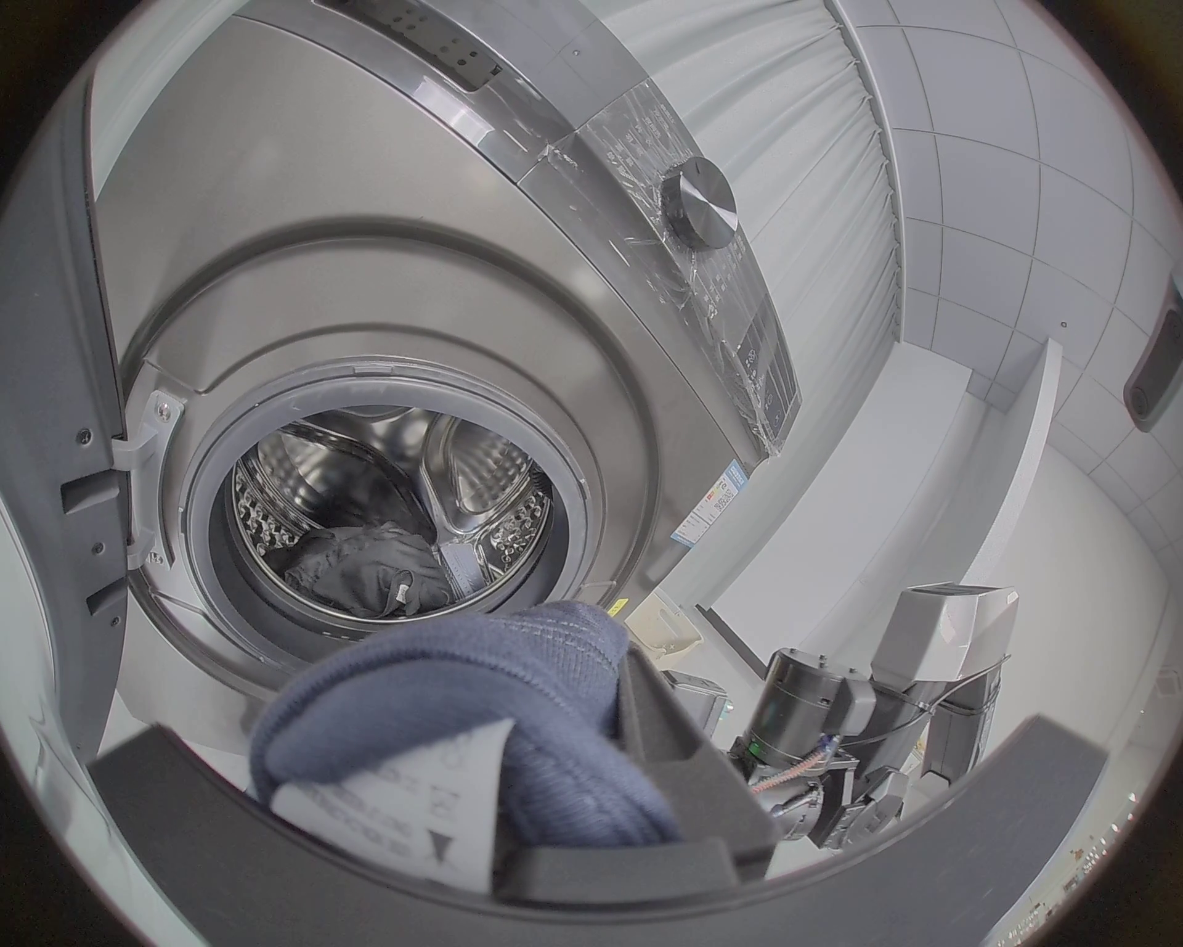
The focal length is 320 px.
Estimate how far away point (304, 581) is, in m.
0.29
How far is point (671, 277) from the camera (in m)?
0.18
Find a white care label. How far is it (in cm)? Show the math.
Location: (733, 481)
Edge pixels: (681, 543), (741, 470)
Apparent span = sqrt((741 - 681)^2 + (543 - 470)^2) = 94 px
Physical span: about 11.0 cm
Distance = focal length * physical span / apparent span = 320 * 11.0 / 94 = 37.4 cm
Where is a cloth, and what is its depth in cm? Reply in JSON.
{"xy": [384, 570], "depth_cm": 34.9}
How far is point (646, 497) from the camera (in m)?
0.29
